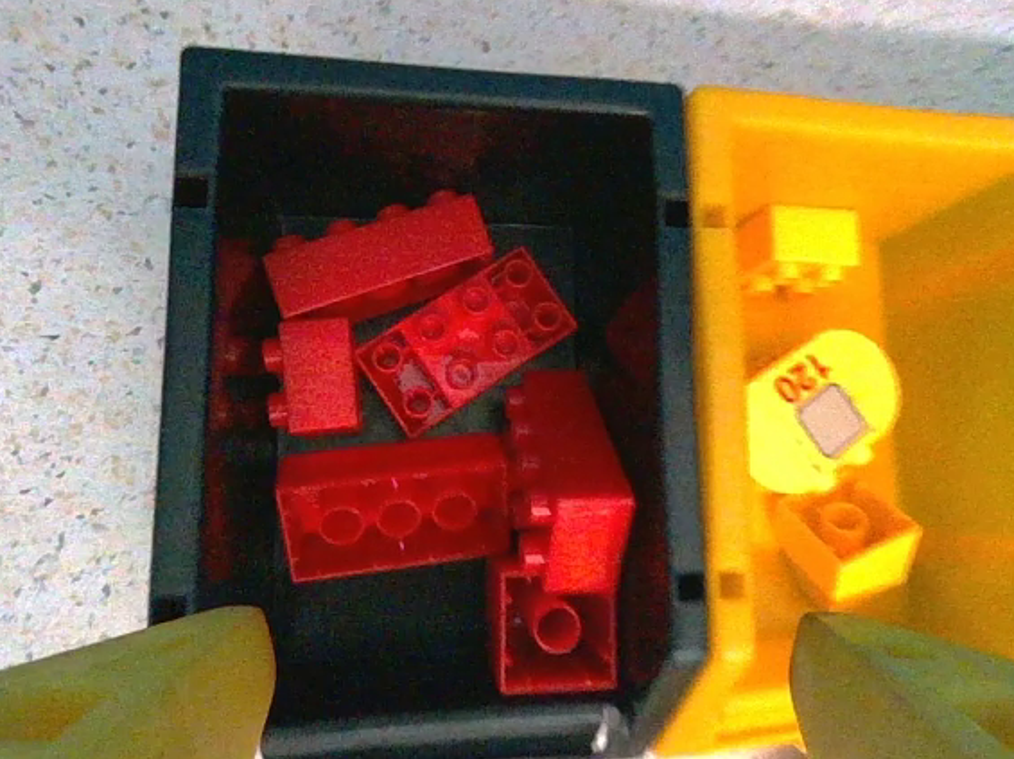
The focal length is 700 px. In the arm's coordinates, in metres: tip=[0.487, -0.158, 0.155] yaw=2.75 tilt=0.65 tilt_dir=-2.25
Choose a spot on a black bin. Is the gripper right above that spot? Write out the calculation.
Black bin: pixel (189, 411)
Spot straight below the gripper: (453, 570)
Offset right in the image ~ -0.060 m
Offset up in the image ~ 0.038 m
Image right, in the arm's axes = (cos(yaw), sin(yaw)) = (cos(2.75), sin(2.75)) = (-0.924, 0.382)
Image up, in the arm's axes = (-sin(yaw), cos(yaw)) = (-0.382, -0.924)
Move = offset right * image right + offset up * image up = -0.060 * (-0.924, 0.382) + 0.038 * (-0.382, -0.924) = (0.041, -0.058) m
New position = tip + move = (0.487, -0.158) + (0.041, -0.058) = (0.528, -0.216) m
Distance to move = sqrt(0.041**2 + (-0.058)**2) = 0.071 m
Lined up (within 0.02 m)? 0.071 >= 0.02, so no
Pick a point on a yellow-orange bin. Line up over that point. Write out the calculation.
Yellow-orange bin: pixel (1005, 411)
Spot straight below the gripper: (453, 570)
Offset right in the image ~ 0.166 m
Offset up in the image ~ 0.047 m
Image right, in the arm's axes = (cos(yaw), sin(yaw)) = (cos(2.75), sin(2.75)) = (-0.924, 0.382)
Image up, in the arm's axes = (-sin(yaw), cos(yaw)) = (-0.382, -0.924)
Move = offset right * image right + offset up * image up = 0.166 * (-0.924, 0.382) + 0.047 * (-0.382, -0.924) = (-0.171, 0.020) m
New position = tip + move = (0.487, -0.158) + (-0.171, 0.020) = (0.316, -0.138) m
Distance to move = sqrt((-0.171)**2 + 0.020**2) = 0.172 m
Lined up to begin with (within 0.02 m)? 0.172 >= 0.02, so no
